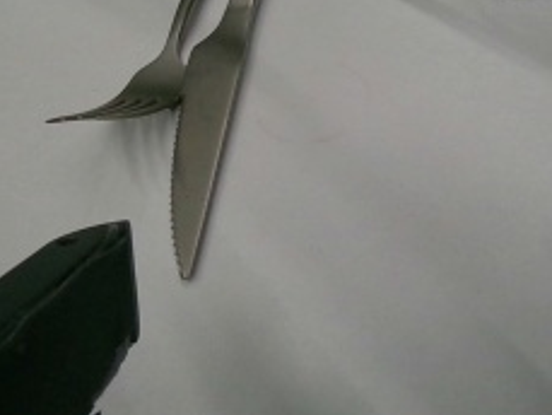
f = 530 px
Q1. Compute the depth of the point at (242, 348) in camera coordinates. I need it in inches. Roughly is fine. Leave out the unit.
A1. 5

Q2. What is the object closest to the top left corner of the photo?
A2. It is a metal fork.

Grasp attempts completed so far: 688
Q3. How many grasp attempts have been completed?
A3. 688 grasp attempts

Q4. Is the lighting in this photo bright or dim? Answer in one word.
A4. Dim

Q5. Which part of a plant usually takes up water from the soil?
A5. The roots

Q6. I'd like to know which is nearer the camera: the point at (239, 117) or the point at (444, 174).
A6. point at (444, 174)

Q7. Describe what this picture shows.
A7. A metal fork and a serrated knife lie together on a plain pale surface, with a dark gripper finger at the lower left.

